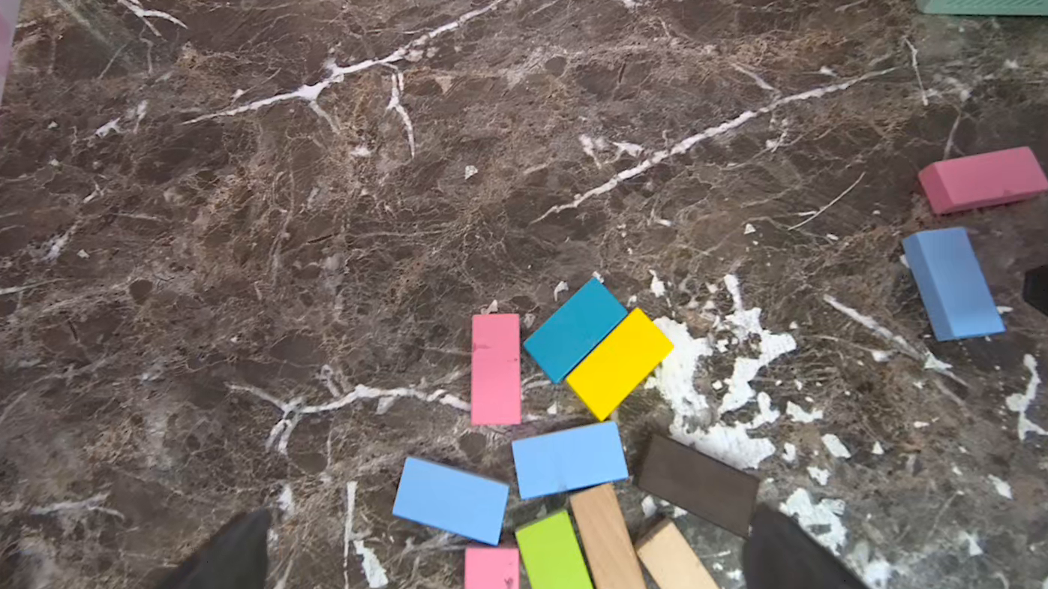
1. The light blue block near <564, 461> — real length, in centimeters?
6.0 centimeters
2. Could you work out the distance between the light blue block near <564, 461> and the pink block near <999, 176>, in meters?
0.316 meters
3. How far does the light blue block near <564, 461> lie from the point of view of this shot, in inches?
11.0 inches
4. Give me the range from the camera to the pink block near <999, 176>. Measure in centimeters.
31.3 centimeters
